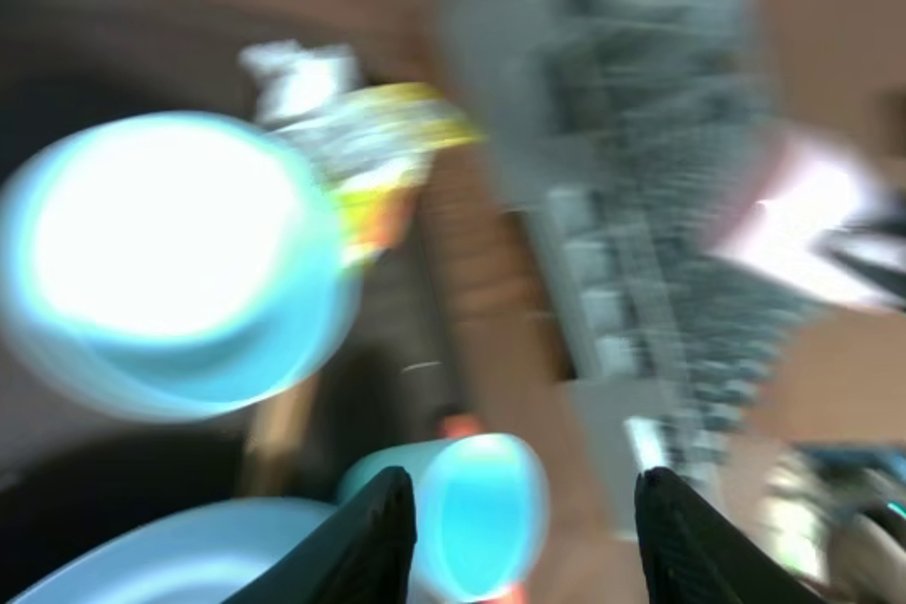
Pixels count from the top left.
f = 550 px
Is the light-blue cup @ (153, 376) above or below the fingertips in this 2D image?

Above.

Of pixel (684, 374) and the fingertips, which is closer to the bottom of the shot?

The fingertips.

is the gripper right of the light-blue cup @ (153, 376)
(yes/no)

Yes.

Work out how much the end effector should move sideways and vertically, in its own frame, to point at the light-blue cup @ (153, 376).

Left: 15.2 cm / down: 5.1 cm.

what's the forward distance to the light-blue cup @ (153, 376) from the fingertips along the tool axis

About 11.3 cm.

